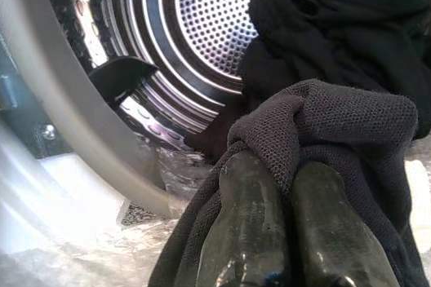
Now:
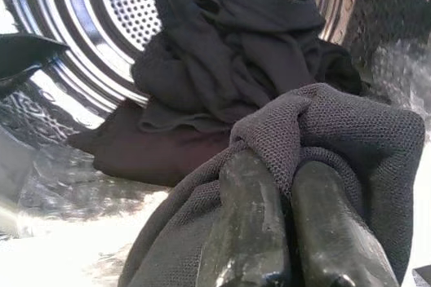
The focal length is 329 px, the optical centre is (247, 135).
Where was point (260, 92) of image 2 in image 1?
[369, 79]
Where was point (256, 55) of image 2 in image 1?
[361, 45]
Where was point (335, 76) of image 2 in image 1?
[430, 67]
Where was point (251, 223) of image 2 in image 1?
on the gripper
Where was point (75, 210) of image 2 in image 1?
hidden
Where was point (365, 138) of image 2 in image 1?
on the gripper
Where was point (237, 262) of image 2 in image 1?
on the gripper
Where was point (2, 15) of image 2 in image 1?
[99, 49]
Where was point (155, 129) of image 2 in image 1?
hidden
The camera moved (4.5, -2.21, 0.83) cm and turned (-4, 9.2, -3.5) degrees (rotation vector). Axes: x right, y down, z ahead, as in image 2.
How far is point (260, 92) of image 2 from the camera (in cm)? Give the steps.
Match in image 1: (369, 79)
Lens distortion: small
With the camera's turn undone = (369, 79) rotated by (4, -9.2, 3.5) degrees = (317, 64)
Shift in x = 317 - 260 = 57 px
Pixels from centre = 317 - 247 = 70 px
Depth = (focal length * move right - pixels from centre * move ahead) / shift = (329 * 4.5 - 70 * 0.83) / 57 = (1480.5 - 58.1) / 57 = 1422.4 / 57 = 25.0 cm
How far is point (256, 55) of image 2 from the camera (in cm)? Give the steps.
Match in image 1: (361, 45)
Lens distortion: small
With the camera's turn undone = (361, 45) rotated by (4, -9.2, 3.5) degrees = (312, 30)
Shift in x = 312 - 256 = 56 px
Pixels from centre = 312 - 247 = 65 px
Depth = (focal length * move right - pixels from centre * move ahead) / shift = (329 * 4.5 - 65 * 0.83) / 56 = (1480.5 - 53.95) / 56 = 1426.55 / 56 = 25.5 cm
